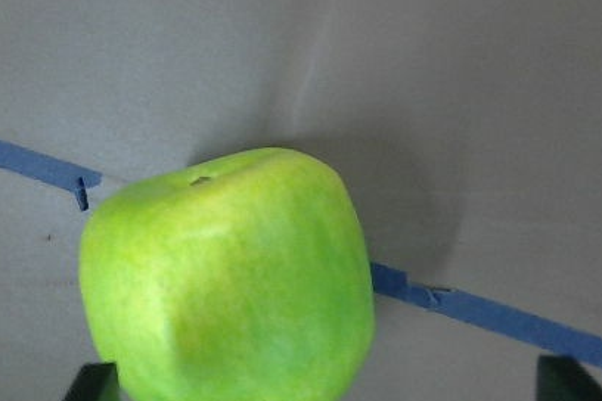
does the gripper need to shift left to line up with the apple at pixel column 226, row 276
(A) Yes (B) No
(A) Yes
